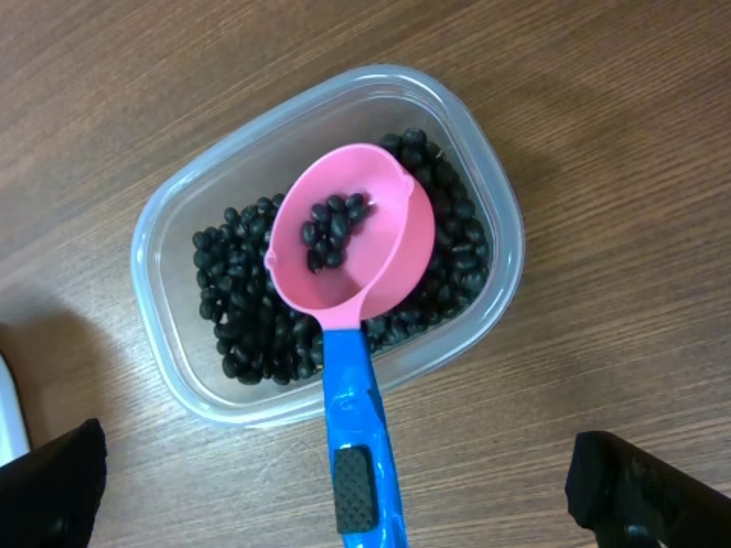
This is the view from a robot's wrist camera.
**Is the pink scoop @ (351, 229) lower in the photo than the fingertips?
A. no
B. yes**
A

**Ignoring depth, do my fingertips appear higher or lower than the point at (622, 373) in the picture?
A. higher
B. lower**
B

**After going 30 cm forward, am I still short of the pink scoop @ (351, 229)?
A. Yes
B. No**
B

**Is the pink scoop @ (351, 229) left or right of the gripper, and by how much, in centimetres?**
right 0.2 cm

